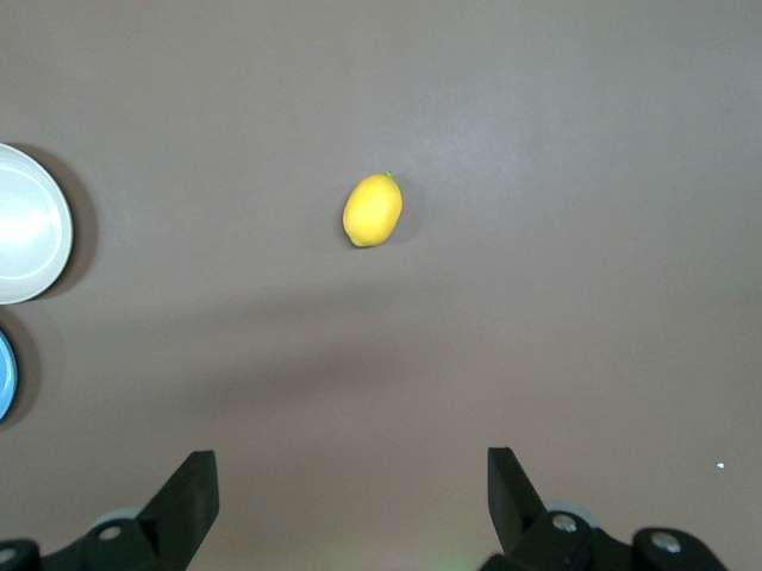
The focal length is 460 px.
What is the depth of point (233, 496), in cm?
63.8
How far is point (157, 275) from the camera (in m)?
0.585
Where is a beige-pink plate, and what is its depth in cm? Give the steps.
Pixel: (25, 224)
Edge pixels: (36, 162), (36, 296)
Size in pixels = 296 − 162 = 134 px
True size ≈ 16.5 cm
Depth = focal length × true size ÷ size in pixels = 460 × 16.5 ÷ 134 = 56.6 cm
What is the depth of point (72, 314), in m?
0.596
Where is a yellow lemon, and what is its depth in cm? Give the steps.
Pixel: (373, 212)
Edge pixels: (343, 226), (401, 196)
Size in pixels = √((401 − 343)² + (226 − 196)²) = 65 px
True size ≈ 7.5 cm
Depth = focal length × true size ÷ size in pixels = 460 × 7.5 ÷ 65 = 53.1 cm
